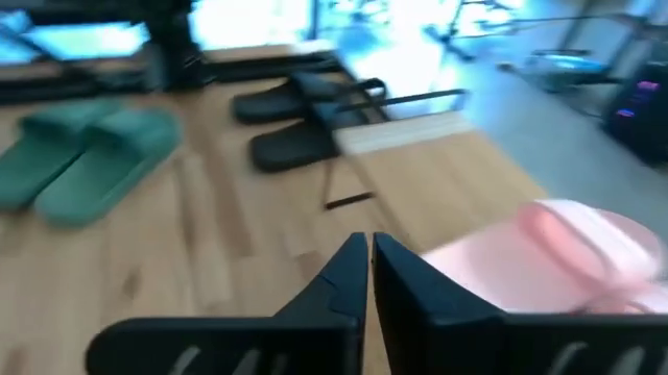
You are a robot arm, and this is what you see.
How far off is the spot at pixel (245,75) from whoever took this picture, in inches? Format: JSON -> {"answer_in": 30.0}
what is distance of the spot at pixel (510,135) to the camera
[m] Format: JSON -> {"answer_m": 2.237}
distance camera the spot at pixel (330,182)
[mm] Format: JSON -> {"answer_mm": 571}
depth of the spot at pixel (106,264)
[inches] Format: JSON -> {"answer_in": 16.6}
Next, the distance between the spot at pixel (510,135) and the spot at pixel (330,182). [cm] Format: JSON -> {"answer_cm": 204.4}
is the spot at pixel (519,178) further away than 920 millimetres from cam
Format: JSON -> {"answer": false}
